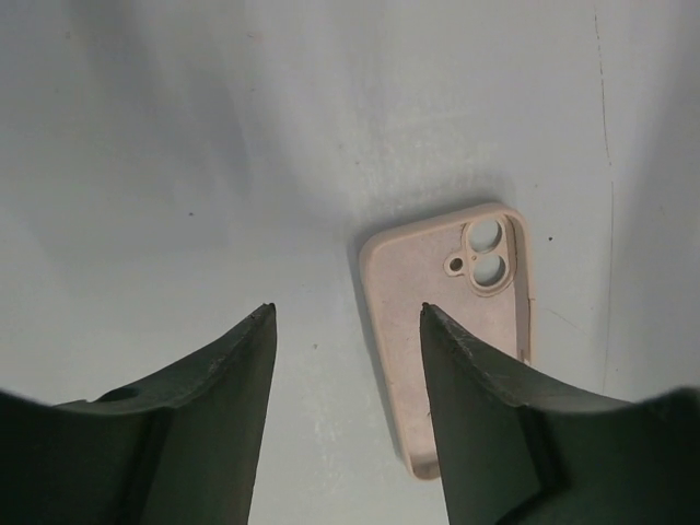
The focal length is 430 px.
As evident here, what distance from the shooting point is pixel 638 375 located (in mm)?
251

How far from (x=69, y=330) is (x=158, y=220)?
0.063m

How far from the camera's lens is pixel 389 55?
0.156 metres

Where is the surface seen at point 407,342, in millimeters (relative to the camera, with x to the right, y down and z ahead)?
(28, 41, 210)

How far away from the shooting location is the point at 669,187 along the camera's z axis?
0.203m

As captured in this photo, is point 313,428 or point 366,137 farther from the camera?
point 313,428

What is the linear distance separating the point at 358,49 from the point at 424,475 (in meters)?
0.223

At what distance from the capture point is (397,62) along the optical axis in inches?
6.19

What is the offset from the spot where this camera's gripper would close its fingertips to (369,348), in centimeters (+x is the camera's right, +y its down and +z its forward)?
(1.1, 2.6, 5.8)

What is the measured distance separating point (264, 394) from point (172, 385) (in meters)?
0.050

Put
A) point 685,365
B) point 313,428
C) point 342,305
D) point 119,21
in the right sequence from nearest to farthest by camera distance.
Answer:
point 119,21
point 342,305
point 313,428
point 685,365

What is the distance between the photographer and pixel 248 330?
116 mm

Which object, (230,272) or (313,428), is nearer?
(230,272)

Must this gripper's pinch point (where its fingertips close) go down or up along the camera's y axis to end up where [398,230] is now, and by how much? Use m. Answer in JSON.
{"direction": "up", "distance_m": 0.031}

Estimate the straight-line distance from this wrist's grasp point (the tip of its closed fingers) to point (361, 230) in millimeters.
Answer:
46

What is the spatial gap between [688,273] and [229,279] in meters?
0.240

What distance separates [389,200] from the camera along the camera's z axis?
17.9cm

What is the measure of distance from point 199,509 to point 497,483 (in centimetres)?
5.4

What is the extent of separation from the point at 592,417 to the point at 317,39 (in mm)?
146

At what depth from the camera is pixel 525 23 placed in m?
0.160

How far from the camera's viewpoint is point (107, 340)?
7.08 inches

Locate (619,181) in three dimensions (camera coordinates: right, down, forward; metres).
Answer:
(0.126, -0.037, 0.196)

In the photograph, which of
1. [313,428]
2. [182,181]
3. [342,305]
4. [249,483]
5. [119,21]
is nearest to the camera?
[249,483]

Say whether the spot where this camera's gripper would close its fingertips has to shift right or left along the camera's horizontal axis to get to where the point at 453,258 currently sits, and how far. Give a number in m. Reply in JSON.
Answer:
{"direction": "right", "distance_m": 0.049}

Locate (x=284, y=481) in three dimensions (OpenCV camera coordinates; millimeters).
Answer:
(-36, 121, 228)

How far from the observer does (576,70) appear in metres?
0.171

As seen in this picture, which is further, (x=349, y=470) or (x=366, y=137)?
(x=349, y=470)
